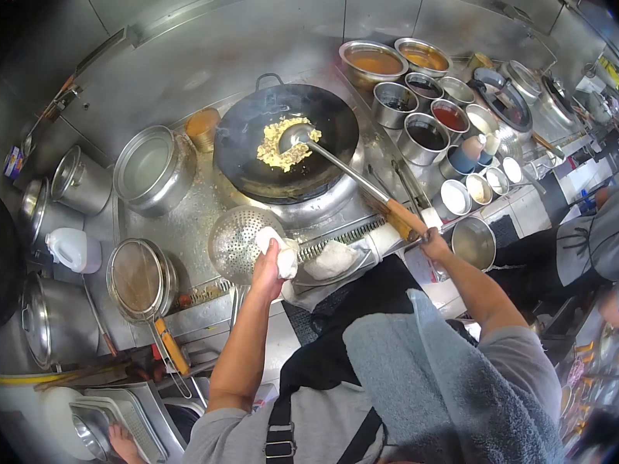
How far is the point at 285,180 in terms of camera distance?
72.9 centimetres

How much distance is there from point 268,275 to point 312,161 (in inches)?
17.08

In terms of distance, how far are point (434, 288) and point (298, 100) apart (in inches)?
54.16

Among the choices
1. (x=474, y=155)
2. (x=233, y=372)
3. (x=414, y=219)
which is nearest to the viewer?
(x=233, y=372)

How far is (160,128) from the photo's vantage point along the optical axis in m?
0.753

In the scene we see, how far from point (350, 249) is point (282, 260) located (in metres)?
0.253

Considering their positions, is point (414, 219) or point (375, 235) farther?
point (375, 235)

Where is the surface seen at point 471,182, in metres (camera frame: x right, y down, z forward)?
(0.571, -0.177, 0.688)

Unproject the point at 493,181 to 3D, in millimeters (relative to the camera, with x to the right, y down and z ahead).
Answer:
(731, -205, 725)

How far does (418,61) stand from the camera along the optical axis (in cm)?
89.7

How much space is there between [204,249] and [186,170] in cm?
32.2

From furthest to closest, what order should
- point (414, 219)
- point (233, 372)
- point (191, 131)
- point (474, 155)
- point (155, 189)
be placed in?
point (191, 131) > point (155, 189) > point (474, 155) > point (414, 219) > point (233, 372)

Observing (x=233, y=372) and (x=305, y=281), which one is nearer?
(x=233, y=372)

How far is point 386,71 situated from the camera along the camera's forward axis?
100.9cm

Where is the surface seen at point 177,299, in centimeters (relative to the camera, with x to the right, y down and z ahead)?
(-49.6, 24.8, 76.7)

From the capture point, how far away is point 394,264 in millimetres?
797

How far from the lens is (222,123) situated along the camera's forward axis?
25.81 inches

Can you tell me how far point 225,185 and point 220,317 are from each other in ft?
1.406

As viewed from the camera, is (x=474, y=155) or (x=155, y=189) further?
(x=155, y=189)

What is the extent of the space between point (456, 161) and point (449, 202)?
6.68 inches

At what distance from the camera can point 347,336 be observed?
337 millimetres

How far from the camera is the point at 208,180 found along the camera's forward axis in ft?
2.831

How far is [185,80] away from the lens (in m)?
0.857
